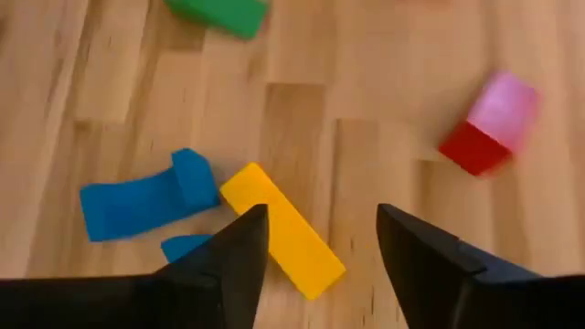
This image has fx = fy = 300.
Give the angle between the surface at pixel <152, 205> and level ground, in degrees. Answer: 18
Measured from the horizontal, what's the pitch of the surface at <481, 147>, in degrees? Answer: 68
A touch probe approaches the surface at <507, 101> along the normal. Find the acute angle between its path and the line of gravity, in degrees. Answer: 20
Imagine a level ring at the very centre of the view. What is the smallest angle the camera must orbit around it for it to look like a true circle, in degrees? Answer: 12
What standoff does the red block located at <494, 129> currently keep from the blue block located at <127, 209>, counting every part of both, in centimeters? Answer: 12.5
